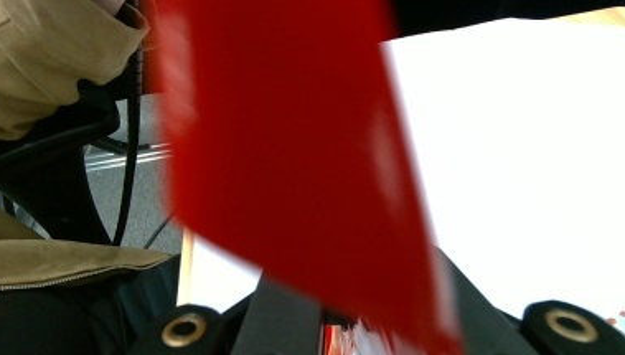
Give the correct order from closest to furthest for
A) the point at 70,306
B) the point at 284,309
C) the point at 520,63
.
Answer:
the point at 284,309, the point at 70,306, the point at 520,63

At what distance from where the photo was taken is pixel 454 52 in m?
0.424

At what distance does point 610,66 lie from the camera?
1.240ft

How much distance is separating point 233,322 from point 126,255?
1.333ft

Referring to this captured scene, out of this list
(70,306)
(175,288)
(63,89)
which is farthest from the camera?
(175,288)

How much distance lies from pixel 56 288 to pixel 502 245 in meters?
0.367

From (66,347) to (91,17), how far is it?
0.237 metres

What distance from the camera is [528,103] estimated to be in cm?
35.3

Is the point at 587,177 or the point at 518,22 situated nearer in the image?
the point at 587,177

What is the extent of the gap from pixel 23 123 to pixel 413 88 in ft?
1.256

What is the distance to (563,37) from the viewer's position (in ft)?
1.390

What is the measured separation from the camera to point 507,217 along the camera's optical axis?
0.271 m

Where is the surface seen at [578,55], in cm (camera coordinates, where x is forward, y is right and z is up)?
(39.8, 29.4, 13.5)

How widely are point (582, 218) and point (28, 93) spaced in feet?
1.418

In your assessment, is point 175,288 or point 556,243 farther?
point 175,288

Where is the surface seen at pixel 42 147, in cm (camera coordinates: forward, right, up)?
(34.2, -26.6, 2.9)

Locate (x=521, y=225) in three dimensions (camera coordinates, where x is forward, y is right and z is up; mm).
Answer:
(265, 153, -35)

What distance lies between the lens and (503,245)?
10.06 inches

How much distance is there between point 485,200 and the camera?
0.282 meters

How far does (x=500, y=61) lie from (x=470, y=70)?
0.121ft

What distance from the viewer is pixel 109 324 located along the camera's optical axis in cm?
30.4

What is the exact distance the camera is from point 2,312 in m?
0.254

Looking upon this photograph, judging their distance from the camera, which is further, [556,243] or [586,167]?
[586,167]
